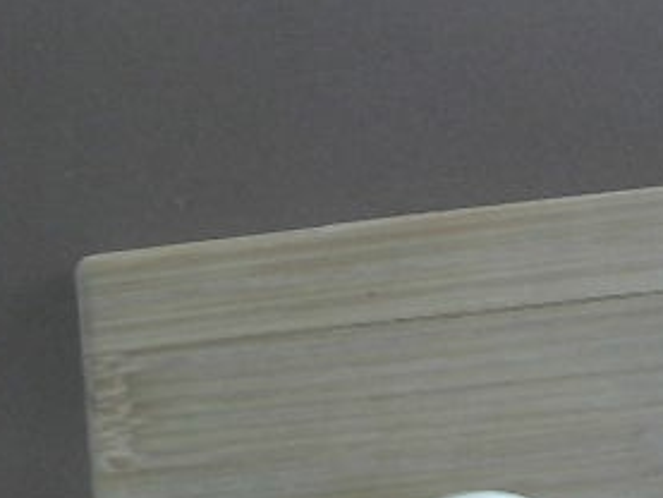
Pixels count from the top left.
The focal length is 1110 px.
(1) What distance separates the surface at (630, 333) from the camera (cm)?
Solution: 21 cm
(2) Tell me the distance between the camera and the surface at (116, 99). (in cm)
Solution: 24 cm
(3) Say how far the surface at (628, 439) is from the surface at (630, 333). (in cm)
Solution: 2 cm
